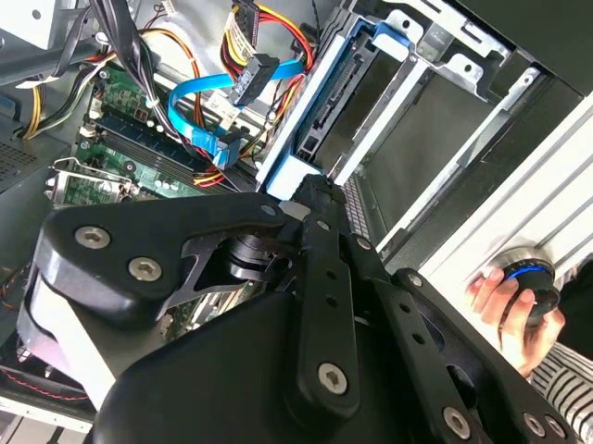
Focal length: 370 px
What is the direct line distance between the round blue-ringed button at column 528, row 270 and pixel column 518, row 54, in cm? Number only.
31.9
What is the direct line distance between pixel column 419, row 21 and pixel column 39, row 26, in cm? Number only.
16.7
What is the direct line distance between pixel column 301, row 376 and pixel column 379, row 48, in cm? Number only.
15.7
What is the direct line distance between pixel column 486, row 389 and pixel column 92, row 362, in cm? Number only.
8.8
Please determine whether the round blue-ringed button at column 528, row 270 is closer to the camera than pixel column 518, row 54. Reply YES or NO.
NO.
